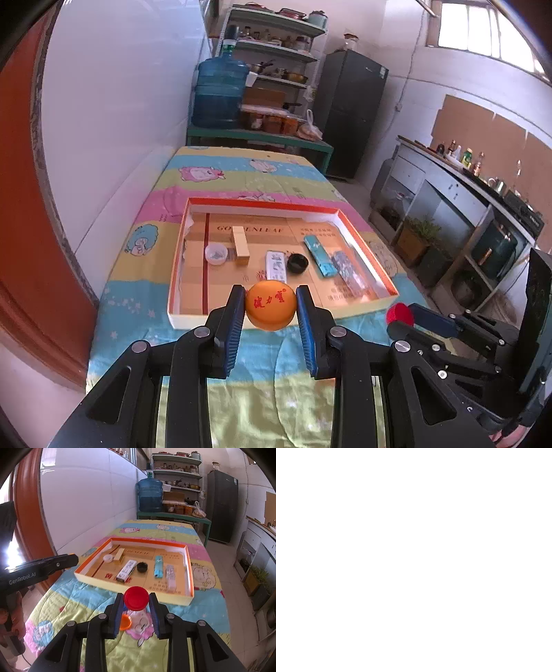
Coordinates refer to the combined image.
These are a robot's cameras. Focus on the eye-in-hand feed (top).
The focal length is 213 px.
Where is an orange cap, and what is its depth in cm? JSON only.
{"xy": [270, 304], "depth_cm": 11.2}
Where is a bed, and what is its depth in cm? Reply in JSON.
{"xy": [137, 310], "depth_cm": 19.9}
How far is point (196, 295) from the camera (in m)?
0.24
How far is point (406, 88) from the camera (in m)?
1.50
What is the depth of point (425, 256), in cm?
111.7
